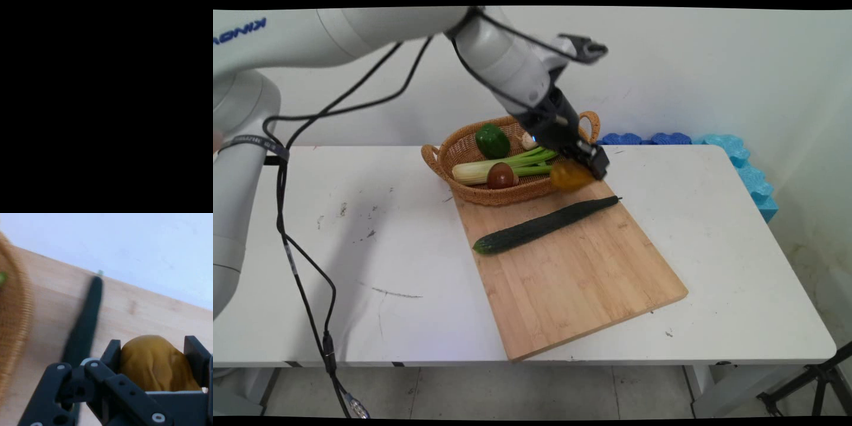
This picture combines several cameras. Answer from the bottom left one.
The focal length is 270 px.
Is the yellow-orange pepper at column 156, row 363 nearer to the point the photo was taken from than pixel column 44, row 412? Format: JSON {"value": false}
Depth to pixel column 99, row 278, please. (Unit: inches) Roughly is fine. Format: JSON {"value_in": 14}
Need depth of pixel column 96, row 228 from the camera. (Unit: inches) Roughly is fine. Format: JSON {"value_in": 16}
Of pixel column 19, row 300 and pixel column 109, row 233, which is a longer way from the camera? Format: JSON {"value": "pixel column 109, row 233"}
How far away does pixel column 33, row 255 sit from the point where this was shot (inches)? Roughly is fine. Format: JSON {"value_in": 15}
